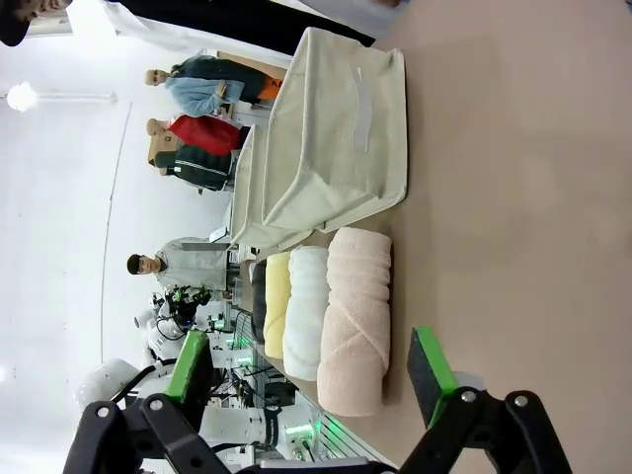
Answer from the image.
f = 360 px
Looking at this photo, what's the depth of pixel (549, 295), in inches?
~8.6 inches
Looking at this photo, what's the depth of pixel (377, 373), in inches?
~15.5 inches
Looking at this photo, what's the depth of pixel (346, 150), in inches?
~15.2 inches
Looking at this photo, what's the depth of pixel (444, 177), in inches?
~13.6 inches
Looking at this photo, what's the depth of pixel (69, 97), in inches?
~132.0 inches
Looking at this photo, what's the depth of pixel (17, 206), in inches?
~123.5 inches
